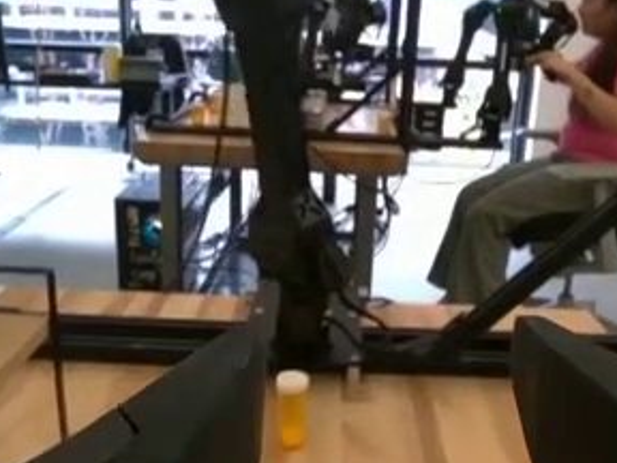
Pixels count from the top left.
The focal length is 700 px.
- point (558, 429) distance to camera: 3.5 inches.
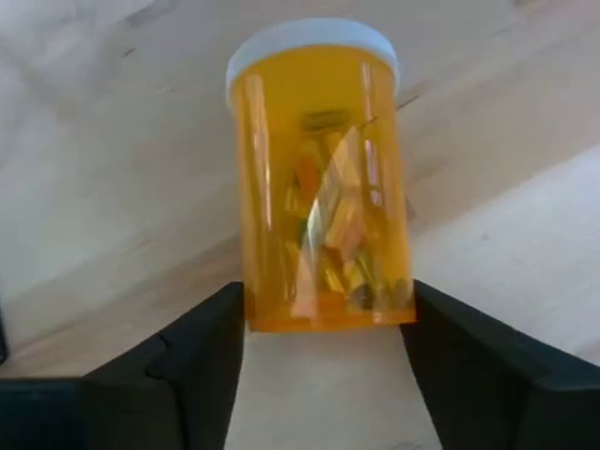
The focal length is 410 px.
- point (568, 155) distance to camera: 4.7 inches.
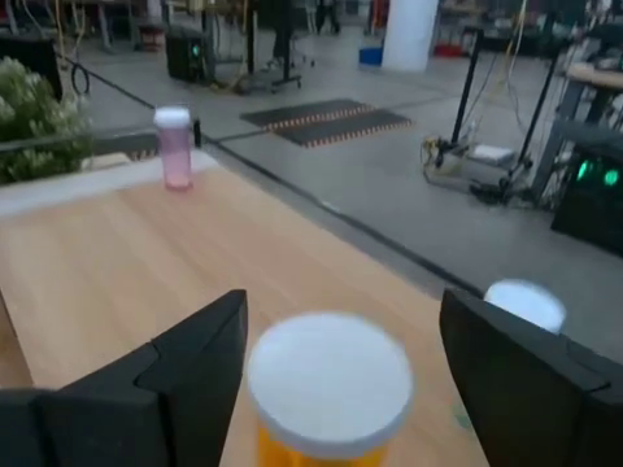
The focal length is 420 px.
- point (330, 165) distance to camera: 122.5 inches.
